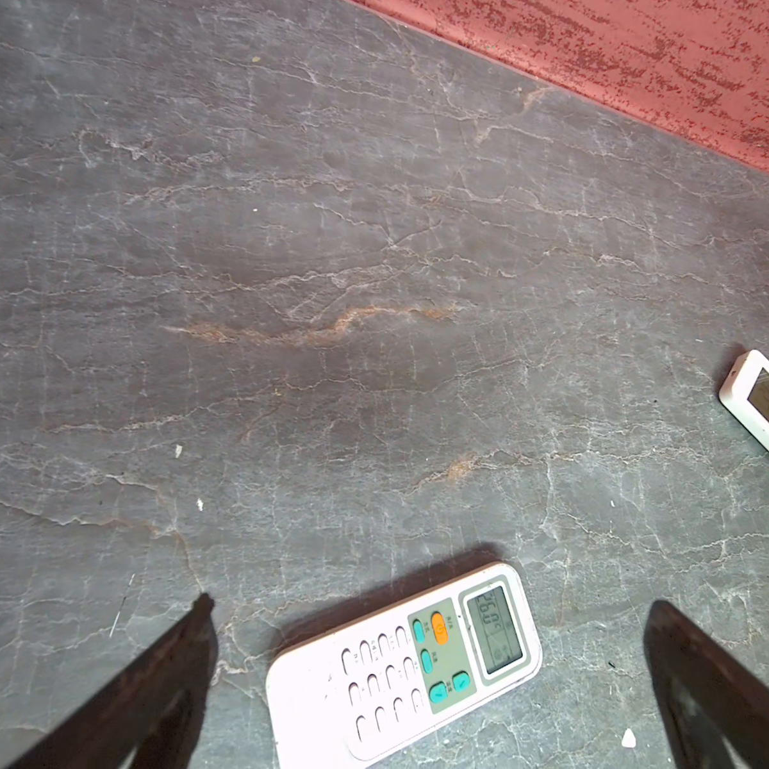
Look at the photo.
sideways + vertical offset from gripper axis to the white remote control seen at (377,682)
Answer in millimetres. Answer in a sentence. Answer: Correction is 23 mm left and 125 mm down.
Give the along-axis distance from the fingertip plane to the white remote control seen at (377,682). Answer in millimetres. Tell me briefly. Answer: Around 64 mm to go.
